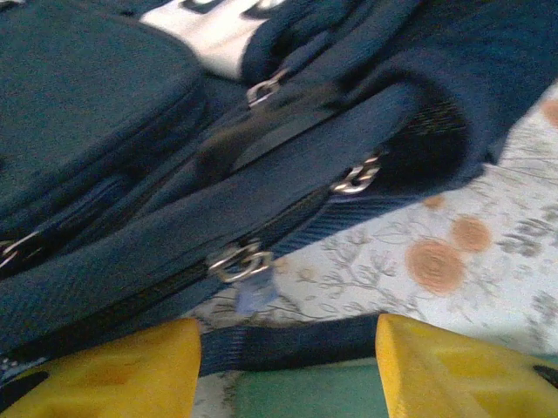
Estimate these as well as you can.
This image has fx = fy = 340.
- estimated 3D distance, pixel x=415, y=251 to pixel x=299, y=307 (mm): 92
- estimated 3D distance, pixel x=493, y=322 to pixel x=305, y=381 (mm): 134
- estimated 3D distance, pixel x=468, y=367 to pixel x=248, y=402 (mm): 124
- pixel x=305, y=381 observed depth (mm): 174
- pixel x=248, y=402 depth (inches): 6.5
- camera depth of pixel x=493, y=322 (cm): 21.8
